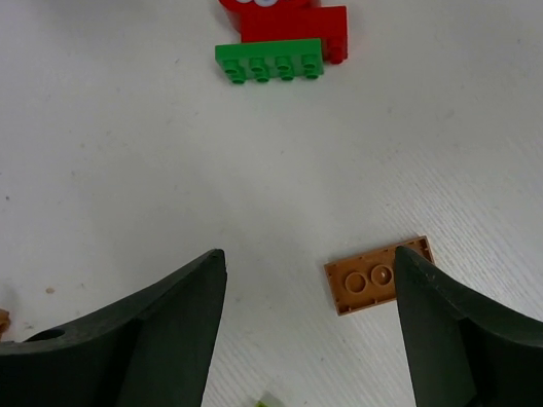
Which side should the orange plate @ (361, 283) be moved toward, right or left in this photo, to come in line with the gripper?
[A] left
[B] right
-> [A] left
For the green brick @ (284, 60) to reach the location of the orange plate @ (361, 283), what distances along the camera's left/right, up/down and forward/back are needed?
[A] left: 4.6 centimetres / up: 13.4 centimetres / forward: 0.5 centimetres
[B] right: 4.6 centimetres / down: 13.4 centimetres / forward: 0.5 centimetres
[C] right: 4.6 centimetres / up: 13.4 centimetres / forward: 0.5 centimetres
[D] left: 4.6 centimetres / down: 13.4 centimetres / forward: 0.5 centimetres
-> [B] right: 4.6 centimetres / down: 13.4 centimetres / forward: 0.5 centimetres
